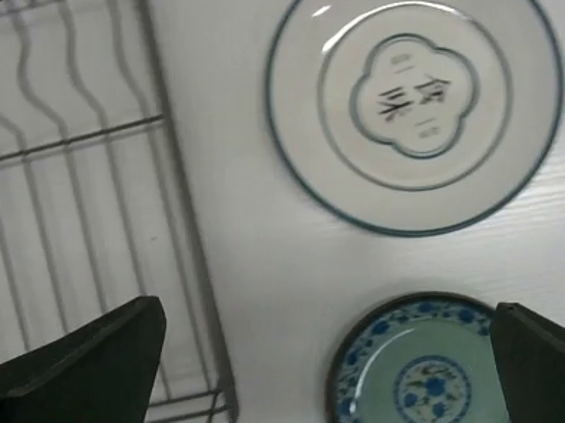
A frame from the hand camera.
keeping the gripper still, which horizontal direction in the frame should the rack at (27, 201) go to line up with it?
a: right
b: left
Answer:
a
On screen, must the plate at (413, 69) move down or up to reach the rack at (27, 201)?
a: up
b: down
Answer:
b
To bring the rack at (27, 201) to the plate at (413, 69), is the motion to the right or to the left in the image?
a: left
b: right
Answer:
b
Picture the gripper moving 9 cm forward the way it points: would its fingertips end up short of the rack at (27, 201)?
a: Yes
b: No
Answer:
a
